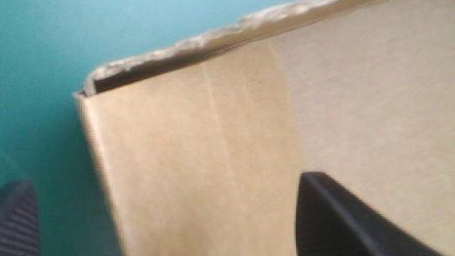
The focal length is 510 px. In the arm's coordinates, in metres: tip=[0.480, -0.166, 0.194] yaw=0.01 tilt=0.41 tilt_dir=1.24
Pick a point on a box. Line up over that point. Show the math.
Box: at (363, 83)
Spot straight below the gripper: (132, 157)
Offset right in the picture ≈ 0.104 m
Offset up in the picture ≈ 0.029 m
Picture right, in the arm's axes = (cos(yaw), sin(yaw)) = (cos(0.01), sin(0.01)) = (1.000, 0.010)
Picture up, in the arm's axes = (-sin(yaw), cos(yaw)) = (-0.010, 1.000)
Move = offset right × picture right + offset up × picture up = 0.104 × (1.000, 0.010) + 0.029 × (-0.010, 1.000) = (0.104, 0.030) m
Goal = tip + move = (0.480, -0.166) + (0.104, 0.030) = (0.584, -0.136) m
Distance to move = √(0.104² + 0.030²) = 0.108 m
Lined up before moving (within 0.02 m)? 0.108 ≥ 0.02, so no
